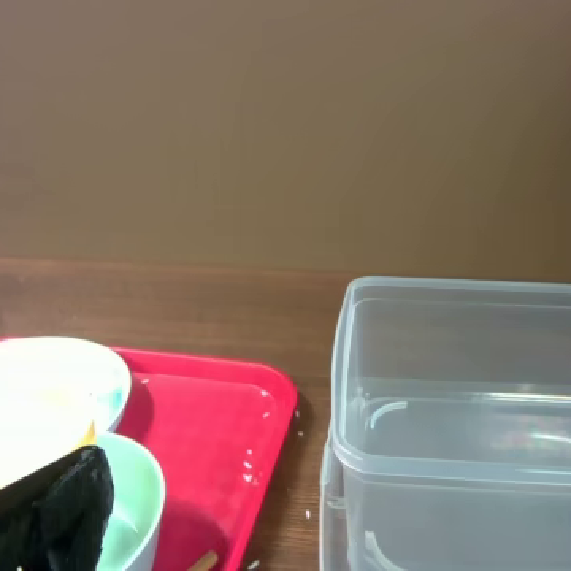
For someone standing in front of the camera and facing it, is the saucer at pixel x=134, y=478 to their left or right?
Right
Is the claim 'the saucer at pixel x=134, y=478 is not on the right side of the photo' correct?
Yes
